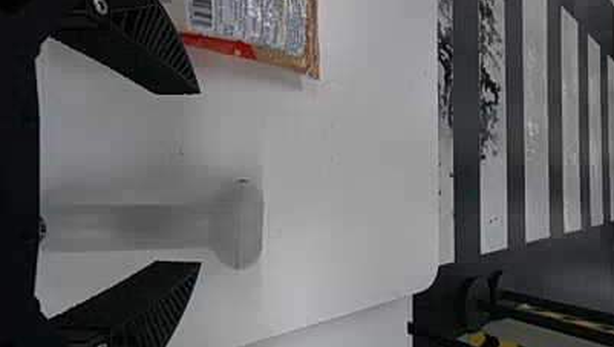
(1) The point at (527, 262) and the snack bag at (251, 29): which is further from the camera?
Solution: the point at (527, 262)
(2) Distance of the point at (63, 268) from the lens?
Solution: 232mm
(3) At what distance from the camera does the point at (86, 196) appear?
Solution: 241mm
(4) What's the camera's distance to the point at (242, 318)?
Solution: 307mm
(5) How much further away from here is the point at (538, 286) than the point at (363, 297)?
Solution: 2280mm
